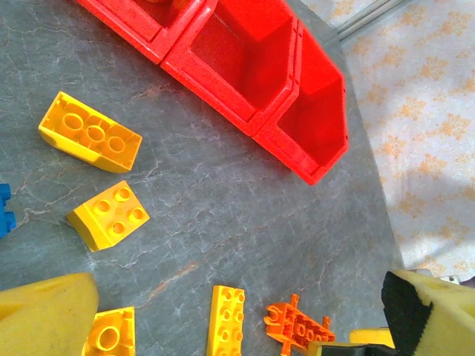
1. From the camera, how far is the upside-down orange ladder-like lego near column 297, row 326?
Approximately 12.0 inches.
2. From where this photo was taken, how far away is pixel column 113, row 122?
Estimated at 8.6 inches.
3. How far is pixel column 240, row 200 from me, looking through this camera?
It's roughly 12.7 inches from the lens.
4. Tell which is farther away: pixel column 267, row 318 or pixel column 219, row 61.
The more distant is pixel column 219, row 61.
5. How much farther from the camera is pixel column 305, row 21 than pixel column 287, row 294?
Approximately 11.3 inches.
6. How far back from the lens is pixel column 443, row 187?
24.1 inches.
